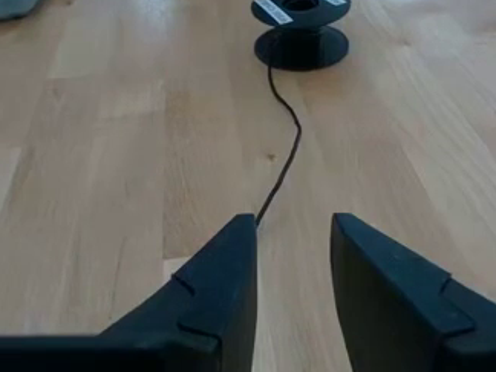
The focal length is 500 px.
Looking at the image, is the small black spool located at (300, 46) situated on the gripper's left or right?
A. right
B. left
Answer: A
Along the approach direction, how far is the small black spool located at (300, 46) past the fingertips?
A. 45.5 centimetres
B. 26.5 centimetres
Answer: B
